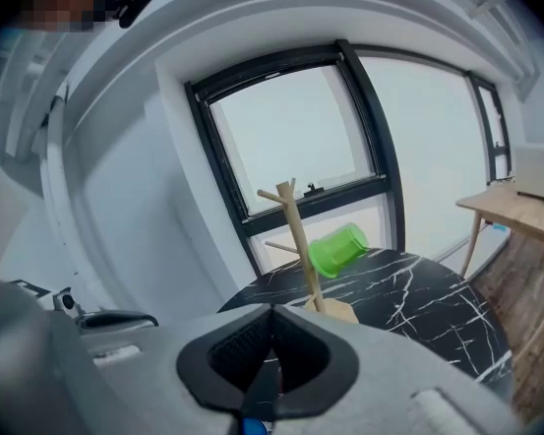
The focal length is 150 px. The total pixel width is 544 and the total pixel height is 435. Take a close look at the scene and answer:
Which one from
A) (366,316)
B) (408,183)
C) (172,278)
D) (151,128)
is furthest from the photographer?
(408,183)

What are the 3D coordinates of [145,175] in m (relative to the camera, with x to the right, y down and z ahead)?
(-0.505, -0.175, 0.484)

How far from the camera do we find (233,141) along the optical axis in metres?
0.791

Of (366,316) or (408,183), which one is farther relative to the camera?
(408,183)

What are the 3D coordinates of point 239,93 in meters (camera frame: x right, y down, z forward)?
(-0.187, -0.721, 0.719)

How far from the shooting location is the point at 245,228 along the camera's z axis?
31.97 inches

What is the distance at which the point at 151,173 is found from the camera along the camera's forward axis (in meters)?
0.481

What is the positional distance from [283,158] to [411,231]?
101.5 centimetres

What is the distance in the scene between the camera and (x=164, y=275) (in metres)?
0.577

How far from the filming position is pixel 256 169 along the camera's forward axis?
2.724 ft

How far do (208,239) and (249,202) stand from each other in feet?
1.310

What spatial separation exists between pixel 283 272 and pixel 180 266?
0.446 m

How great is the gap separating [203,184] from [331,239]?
1.832 feet

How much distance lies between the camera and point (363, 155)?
0.784 metres

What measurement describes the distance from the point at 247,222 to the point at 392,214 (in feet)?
2.863

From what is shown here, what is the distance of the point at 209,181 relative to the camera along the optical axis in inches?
25.84

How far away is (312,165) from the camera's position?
814 mm

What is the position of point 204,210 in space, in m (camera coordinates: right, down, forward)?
(-0.254, -0.030, 0.530)

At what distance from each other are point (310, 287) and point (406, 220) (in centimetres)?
100.6

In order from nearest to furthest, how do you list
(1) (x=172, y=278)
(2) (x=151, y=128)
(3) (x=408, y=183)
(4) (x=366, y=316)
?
(4) (x=366, y=316) → (2) (x=151, y=128) → (1) (x=172, y=278) → (3) (x=408, y=183)

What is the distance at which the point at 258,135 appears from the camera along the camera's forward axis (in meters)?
0.784

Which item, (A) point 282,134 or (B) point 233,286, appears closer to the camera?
(B) point 233,286
